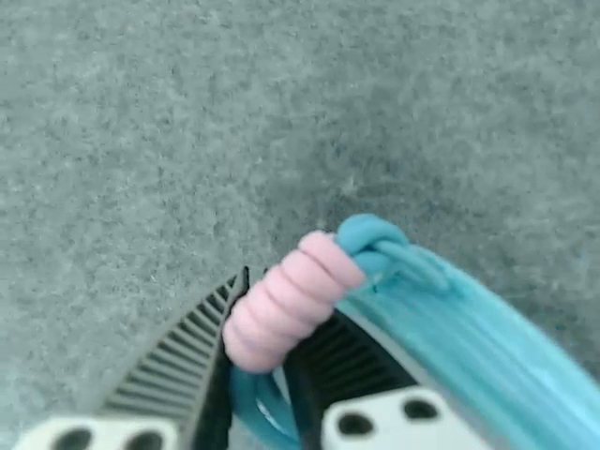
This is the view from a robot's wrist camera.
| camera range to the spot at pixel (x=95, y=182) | 230 mm |
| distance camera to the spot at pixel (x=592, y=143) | 235 mm |
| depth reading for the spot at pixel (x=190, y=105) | 238 mm |
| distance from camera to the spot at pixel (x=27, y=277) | 221 mm |
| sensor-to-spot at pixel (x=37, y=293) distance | 220 mm |
